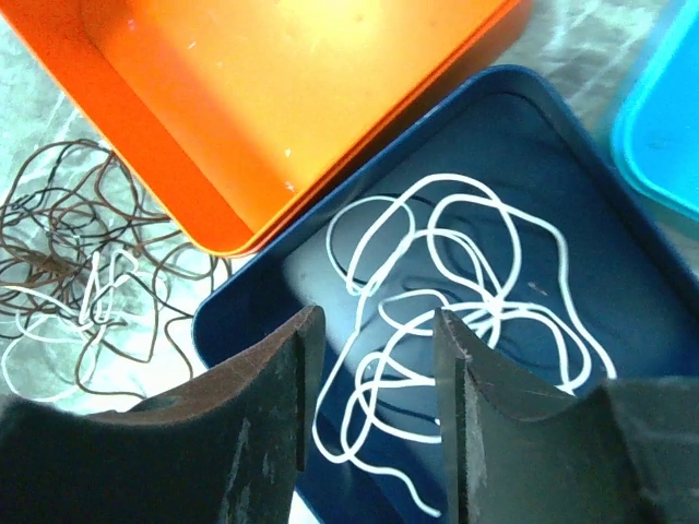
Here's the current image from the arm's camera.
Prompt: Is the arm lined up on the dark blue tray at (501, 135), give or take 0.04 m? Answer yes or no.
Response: No

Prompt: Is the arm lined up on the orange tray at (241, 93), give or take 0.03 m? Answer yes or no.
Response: No

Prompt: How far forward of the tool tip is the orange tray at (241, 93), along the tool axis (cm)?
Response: 14.5 cm

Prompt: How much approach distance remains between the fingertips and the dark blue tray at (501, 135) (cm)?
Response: 10.8 cm

